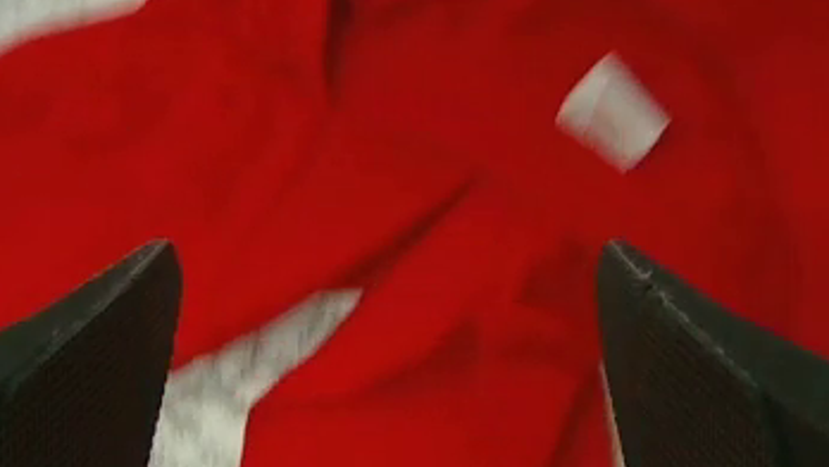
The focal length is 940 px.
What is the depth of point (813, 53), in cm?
26.4
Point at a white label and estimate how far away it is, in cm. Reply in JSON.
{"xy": [608, 113], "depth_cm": 27.2}
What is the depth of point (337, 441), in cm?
33.1
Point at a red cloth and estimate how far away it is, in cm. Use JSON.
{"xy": [322, 117], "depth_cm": 33.7}
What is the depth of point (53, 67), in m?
0.399
